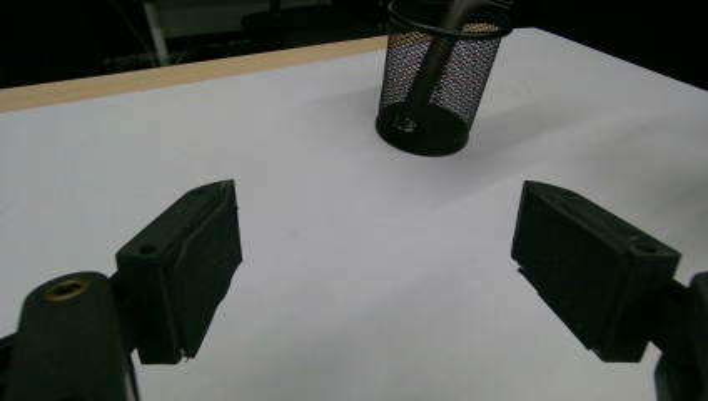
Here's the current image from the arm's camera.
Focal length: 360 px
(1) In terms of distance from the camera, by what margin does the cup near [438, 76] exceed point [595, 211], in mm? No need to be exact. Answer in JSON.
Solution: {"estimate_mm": 175}
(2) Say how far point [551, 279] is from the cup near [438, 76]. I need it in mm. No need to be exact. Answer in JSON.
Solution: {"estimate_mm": 199}
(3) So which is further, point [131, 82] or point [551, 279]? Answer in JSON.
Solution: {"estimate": "point [131, 82]"}
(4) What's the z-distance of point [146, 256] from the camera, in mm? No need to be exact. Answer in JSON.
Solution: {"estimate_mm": 67}
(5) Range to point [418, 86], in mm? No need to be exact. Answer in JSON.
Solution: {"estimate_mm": 264}
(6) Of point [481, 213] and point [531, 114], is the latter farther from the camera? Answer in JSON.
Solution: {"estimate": true}
